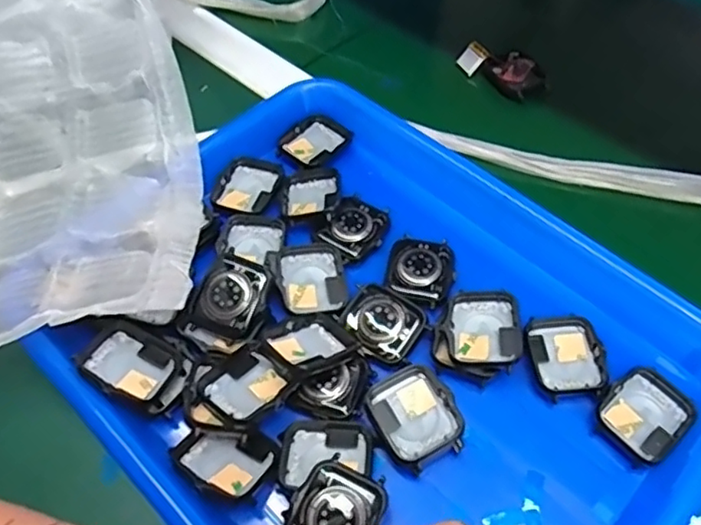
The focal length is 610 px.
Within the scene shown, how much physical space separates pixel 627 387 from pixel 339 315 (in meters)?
0.154

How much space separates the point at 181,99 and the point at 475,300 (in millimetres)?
201

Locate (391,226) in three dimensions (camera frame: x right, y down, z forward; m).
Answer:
(0.025, -0.022, 0.372)

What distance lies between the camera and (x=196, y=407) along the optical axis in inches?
11.77

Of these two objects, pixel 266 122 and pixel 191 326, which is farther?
pixel 266 122

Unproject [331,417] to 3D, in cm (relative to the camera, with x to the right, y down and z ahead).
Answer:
(-0.9, 7.7, 30.7)

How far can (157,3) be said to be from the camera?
1.443ft

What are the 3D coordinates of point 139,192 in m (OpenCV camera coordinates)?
(-0.119, -0.040, 0.354)

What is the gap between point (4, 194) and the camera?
37.5 centimetres

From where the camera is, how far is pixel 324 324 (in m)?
0.332

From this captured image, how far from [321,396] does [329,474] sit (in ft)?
0.154

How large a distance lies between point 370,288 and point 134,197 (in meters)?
0.143

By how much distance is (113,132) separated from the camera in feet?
1.205

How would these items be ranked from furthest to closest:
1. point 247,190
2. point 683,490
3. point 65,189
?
point 247,190
point 65,189
point 683,490

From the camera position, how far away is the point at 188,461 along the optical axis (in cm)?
29.4

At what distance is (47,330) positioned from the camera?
0.301m

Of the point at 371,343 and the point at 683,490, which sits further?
the point at 371,343

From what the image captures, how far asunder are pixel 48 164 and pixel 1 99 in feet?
0.170

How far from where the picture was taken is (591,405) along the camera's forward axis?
303mm

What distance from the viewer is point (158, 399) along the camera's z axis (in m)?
0.307

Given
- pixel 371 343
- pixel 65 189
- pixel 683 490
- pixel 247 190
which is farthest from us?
pixel 247 190

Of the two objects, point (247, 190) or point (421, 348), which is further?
point (247, 190)

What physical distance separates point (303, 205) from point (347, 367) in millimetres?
116
